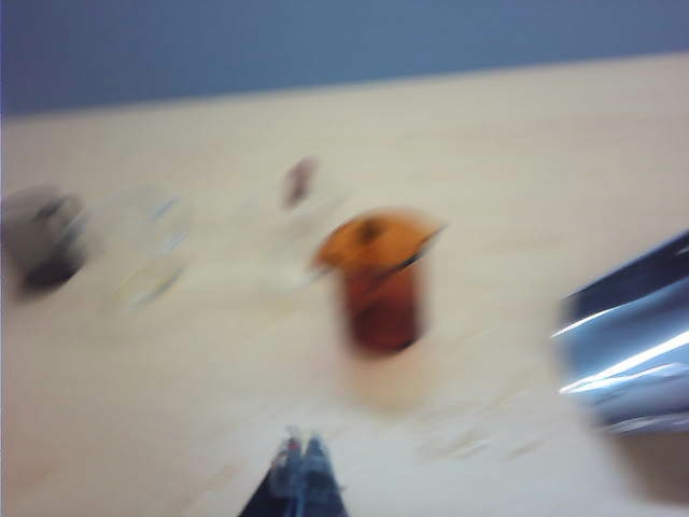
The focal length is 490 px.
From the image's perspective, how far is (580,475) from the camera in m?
0.207

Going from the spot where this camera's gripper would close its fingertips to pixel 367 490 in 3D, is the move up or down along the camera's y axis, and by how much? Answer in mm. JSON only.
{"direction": "down", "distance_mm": 66}

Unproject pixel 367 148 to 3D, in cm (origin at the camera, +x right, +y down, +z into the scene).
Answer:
(1.8, -11.5, 51.5)

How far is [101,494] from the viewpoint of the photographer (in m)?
0.238

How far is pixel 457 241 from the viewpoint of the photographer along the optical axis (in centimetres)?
35.6

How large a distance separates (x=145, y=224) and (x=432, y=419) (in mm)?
337

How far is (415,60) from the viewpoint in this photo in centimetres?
65.4

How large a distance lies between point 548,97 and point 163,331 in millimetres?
462

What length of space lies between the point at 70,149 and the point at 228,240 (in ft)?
1.339

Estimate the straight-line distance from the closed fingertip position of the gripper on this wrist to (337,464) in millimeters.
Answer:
146

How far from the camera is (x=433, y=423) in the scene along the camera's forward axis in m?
0.238

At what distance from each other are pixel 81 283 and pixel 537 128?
0.435m

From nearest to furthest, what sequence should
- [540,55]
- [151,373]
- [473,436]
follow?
[473,436]
[151,373]
[540,55]

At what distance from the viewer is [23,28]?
768 millimetres

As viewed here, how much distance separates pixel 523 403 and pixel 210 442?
158 millimetres

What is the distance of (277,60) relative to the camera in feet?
2.295

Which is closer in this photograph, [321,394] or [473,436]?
[473,436]

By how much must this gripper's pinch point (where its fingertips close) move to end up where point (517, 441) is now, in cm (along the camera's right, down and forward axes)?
(8.5, 4.7, 12.8)

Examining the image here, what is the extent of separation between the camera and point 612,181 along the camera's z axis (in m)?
0.385

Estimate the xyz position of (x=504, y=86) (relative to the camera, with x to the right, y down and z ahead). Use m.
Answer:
(0.184, -0.203, 0.588)

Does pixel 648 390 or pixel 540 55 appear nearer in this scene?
pixel 648 390

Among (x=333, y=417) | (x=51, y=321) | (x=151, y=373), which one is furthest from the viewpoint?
(x=51, y=321)

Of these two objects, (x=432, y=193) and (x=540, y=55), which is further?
(x=540, y=55)

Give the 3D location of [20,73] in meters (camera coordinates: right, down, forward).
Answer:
(-0.552, -0.306, 0.819)

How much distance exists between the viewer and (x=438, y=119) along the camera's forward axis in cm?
54.5

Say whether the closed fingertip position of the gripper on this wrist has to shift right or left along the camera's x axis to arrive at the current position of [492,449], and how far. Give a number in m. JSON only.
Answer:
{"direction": "right", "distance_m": 0.073}

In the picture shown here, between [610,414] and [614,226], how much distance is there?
16.3 cm
